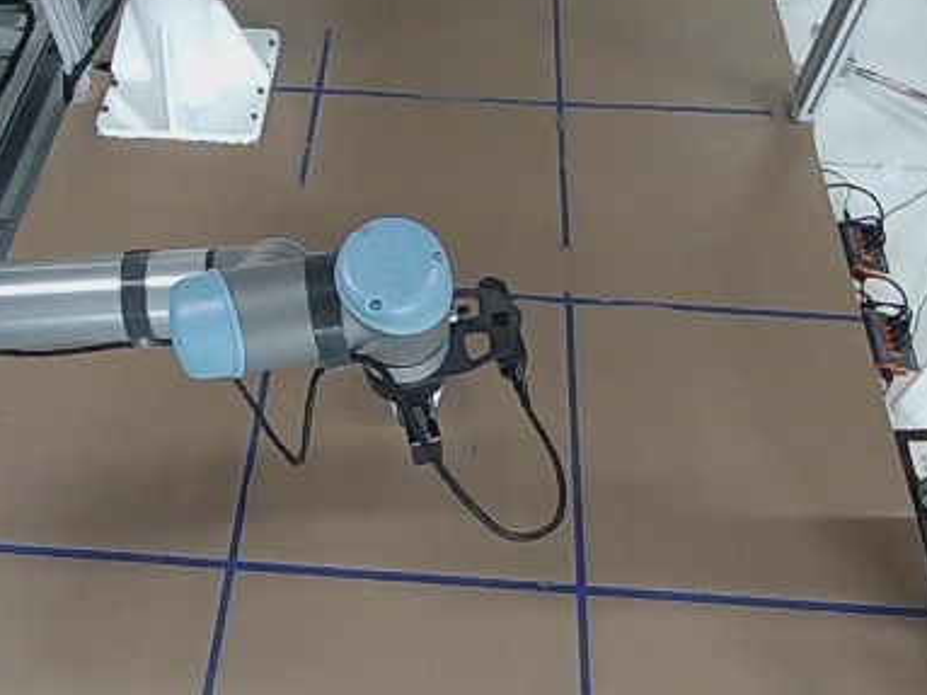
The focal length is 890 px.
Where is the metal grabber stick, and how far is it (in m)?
(918, 95), 1.630 m
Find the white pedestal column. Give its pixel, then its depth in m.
(180, 66), 1.371 m
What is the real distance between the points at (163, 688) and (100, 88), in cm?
95.7
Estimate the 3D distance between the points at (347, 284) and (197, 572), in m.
0.57
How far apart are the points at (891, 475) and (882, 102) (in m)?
0.84
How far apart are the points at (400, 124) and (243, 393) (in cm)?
54.3
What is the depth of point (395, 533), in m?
1.04
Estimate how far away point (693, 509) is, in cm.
106.2
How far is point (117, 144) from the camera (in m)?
1.41
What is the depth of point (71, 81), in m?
1.46
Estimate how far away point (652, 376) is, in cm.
117.1
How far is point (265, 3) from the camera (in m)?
1.62
